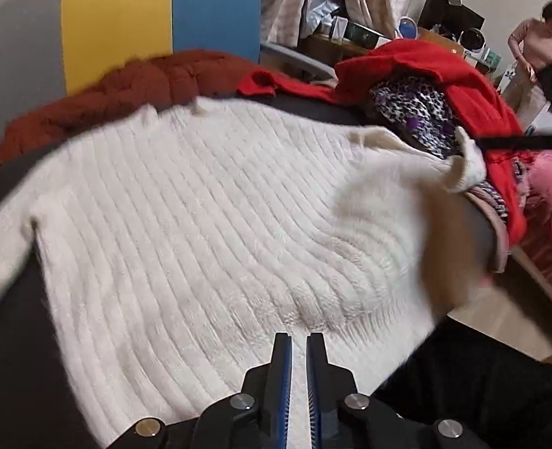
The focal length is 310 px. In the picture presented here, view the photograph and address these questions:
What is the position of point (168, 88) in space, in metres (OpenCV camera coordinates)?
(-0.266, -0.336, 0.661)

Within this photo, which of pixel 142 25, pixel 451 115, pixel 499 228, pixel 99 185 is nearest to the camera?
pixel 99 185

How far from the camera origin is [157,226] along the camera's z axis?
0.31 metres

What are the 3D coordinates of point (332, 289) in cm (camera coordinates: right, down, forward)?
(5.4, 6.2, 28.0)

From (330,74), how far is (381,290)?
851mm

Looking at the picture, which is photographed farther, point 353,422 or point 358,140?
point 358,140

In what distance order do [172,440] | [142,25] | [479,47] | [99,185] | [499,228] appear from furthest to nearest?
[479,47]
[142,25]
[499,228]
[99,185]
[172,440]

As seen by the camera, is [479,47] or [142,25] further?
[479,47]

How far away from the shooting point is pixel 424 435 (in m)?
0.06

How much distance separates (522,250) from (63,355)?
5.216 ft

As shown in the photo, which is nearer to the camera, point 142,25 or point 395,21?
point 142,25

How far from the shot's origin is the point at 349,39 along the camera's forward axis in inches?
54.90

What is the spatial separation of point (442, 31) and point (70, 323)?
298.3cm

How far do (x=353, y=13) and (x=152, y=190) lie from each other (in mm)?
1616

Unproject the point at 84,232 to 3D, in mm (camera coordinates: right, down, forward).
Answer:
(-210, 4, 284)

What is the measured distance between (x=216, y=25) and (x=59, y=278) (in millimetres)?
1073

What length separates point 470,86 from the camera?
53.9 cm

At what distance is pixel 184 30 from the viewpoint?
0.89 meters

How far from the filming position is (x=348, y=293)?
28.4 centimetres

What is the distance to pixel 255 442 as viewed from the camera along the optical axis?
6.1 cm

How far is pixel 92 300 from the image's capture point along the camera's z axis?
0.24m

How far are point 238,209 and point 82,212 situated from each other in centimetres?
19.0

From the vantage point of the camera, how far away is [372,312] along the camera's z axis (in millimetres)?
295
